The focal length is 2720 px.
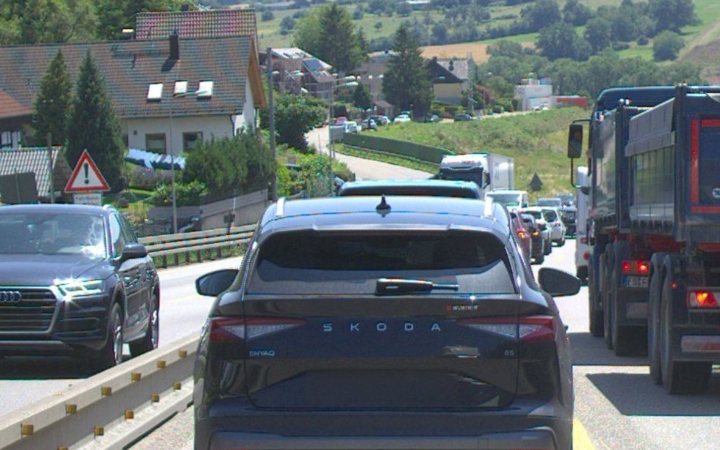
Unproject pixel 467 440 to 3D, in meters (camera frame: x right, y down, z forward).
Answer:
(0.48, 0.96, 12.14)

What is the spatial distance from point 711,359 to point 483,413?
397 inches

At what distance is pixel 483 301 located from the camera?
12112 millimetres

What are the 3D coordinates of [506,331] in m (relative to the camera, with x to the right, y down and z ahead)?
(0.65, 0.47, 12.15)

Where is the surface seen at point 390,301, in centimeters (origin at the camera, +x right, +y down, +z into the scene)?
(14, 34, 1211)

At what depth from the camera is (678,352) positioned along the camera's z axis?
2379cm

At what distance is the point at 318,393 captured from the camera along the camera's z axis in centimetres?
1210

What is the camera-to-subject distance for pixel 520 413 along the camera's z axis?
1209 cm

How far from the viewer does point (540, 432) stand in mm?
12111

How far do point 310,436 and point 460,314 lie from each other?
0.85m

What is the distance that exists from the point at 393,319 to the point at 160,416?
6.53 m

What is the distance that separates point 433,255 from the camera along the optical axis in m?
12.3

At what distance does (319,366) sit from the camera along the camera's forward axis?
1210 cm

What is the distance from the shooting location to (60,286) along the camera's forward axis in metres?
26.3

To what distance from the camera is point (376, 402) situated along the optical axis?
12212 mm
